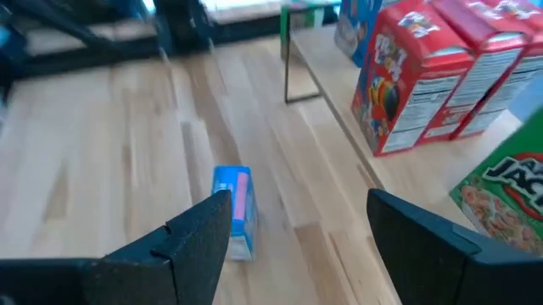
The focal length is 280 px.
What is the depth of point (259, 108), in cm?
53.3
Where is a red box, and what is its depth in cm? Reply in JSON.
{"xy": [419, 60], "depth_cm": 19.1}
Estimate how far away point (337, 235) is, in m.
0.387
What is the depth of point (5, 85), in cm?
56.1
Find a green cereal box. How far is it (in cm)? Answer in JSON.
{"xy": [496, 195], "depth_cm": 21.0}
